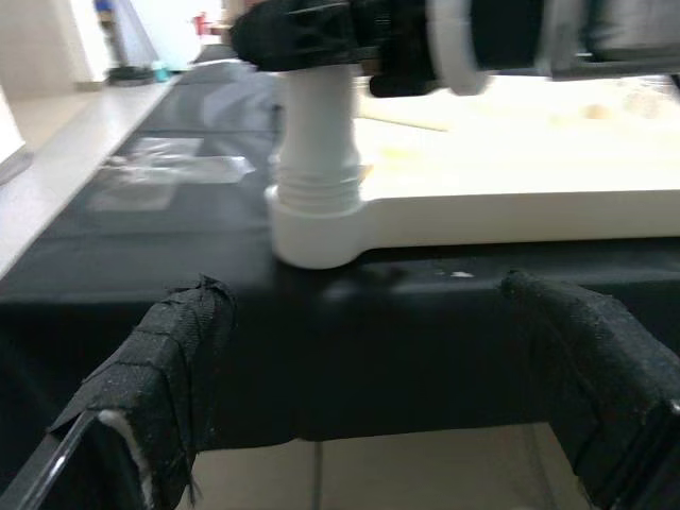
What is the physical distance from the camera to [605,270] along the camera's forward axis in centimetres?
25.7

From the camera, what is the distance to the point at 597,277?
0.822ft

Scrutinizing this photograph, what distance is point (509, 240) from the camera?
0.28 metres

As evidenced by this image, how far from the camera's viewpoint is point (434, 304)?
0.24m

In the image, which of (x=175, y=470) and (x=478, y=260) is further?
(x=478, y=260)

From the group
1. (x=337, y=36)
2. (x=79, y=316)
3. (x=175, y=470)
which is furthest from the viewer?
(x=79, y=316)

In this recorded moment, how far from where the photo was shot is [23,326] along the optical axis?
220 mm

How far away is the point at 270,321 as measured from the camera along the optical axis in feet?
0.75

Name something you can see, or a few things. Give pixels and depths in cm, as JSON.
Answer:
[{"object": "socket", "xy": [313, 227], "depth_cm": 23.4}]

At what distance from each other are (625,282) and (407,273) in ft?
0.41

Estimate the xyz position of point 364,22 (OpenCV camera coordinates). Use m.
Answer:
(0.008, -0.088, 0.161)

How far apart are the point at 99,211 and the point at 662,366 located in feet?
1.04

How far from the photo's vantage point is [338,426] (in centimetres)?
25.6

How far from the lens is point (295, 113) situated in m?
0.21

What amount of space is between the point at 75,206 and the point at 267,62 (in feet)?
0.66

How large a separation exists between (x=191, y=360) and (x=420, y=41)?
0.14m

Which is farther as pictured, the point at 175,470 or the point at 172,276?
the point at 172,276

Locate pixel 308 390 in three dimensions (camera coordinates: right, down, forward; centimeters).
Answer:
(-1.9, 7.4, 24.5)
